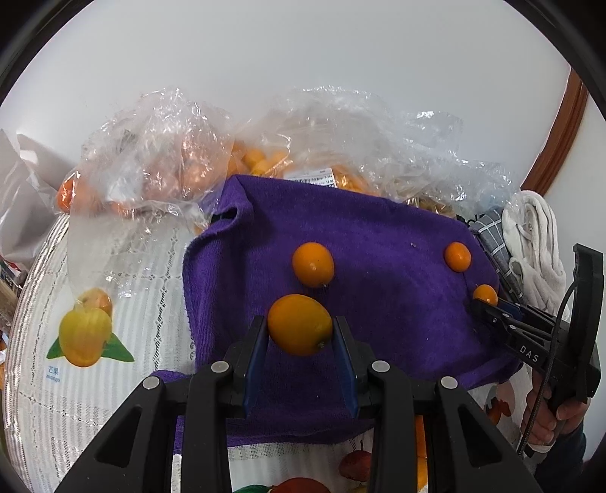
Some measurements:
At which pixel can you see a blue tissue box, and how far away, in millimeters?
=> This photo doesn't show any blue tissue box.
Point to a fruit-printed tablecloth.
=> 114,288
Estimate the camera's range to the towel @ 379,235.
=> 256 mm
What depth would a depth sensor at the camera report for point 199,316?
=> 119 mm
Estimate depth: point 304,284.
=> 180 mm
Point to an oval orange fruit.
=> 299,324
